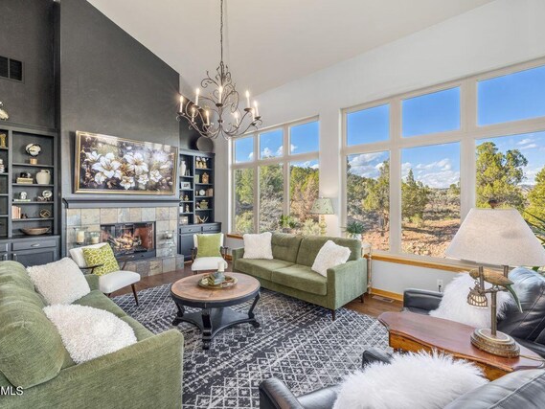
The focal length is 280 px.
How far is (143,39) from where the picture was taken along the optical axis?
16.8 feet

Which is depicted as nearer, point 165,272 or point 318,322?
point 318,322

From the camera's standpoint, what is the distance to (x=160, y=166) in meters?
5.41

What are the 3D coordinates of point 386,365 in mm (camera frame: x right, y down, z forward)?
(422, 600, 1049)

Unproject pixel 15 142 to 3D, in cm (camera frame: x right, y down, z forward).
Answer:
(-406, -98, 418)

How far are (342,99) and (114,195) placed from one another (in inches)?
169

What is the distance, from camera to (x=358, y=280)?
12.4ft

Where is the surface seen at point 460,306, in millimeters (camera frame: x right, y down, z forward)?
(1387, 754, 2114)

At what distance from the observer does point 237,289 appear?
292 cm

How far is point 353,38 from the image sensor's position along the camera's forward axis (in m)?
4.01

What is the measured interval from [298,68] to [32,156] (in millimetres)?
4643

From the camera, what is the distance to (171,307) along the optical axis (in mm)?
3566

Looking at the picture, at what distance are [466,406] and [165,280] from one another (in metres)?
4.87

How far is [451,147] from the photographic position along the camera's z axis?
3791 millimetres

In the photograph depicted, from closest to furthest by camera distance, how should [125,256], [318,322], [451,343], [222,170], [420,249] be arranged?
1. [451,343]
2. [318,322]
3. [420,249]
4. [125,256]
5. [222,170]

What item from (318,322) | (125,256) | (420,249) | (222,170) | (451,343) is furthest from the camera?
(222,170)

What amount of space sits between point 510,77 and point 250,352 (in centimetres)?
425

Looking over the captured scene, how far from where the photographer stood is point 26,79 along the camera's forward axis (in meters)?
4.24

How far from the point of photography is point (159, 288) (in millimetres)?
4335

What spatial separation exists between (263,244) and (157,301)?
1.80m

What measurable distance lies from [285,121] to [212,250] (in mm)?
2879

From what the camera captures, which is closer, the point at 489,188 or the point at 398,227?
the point at 489,188
